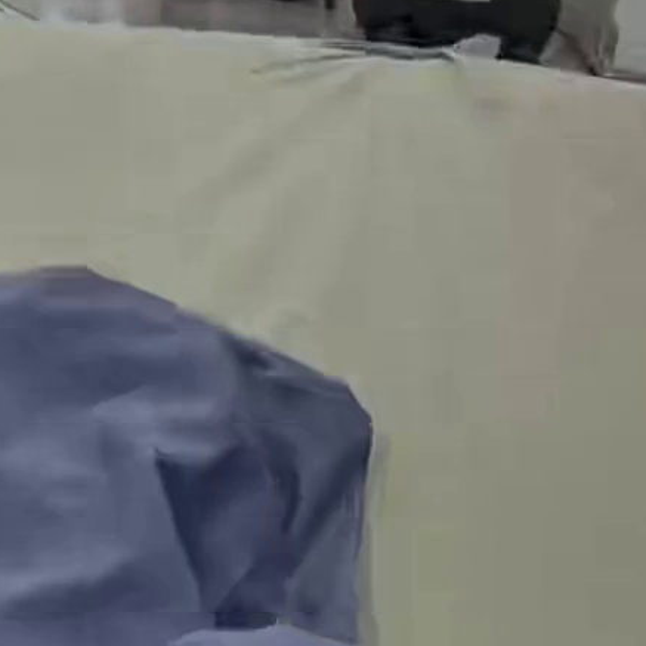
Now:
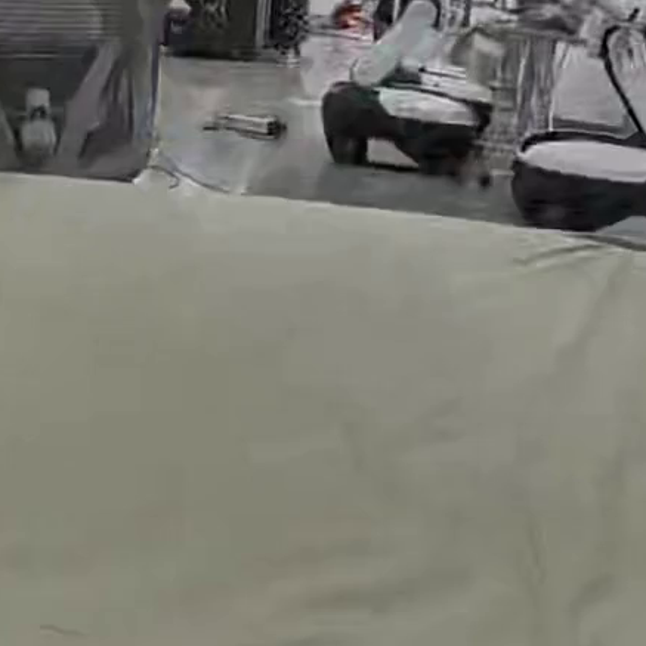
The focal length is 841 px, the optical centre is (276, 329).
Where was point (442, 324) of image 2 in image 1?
[97, 145]
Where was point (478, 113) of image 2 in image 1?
out of view
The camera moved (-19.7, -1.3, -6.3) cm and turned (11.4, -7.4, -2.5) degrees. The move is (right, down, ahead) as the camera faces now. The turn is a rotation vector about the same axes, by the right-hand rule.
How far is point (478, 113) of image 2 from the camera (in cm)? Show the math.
Match in image 1: out of view, so can't triangulate
Depth by eye ≈ 377.8 cm
